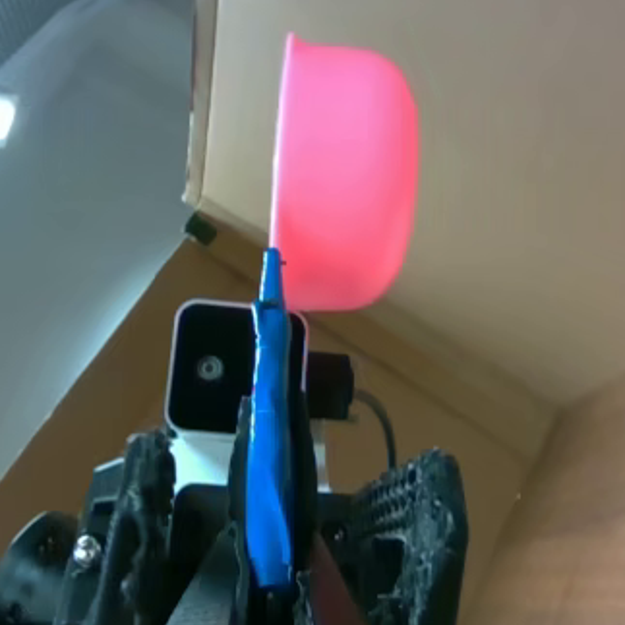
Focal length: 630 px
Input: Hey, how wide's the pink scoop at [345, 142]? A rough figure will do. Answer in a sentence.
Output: The pink scoop at [345, 142] is roughly 0.03 metres across.
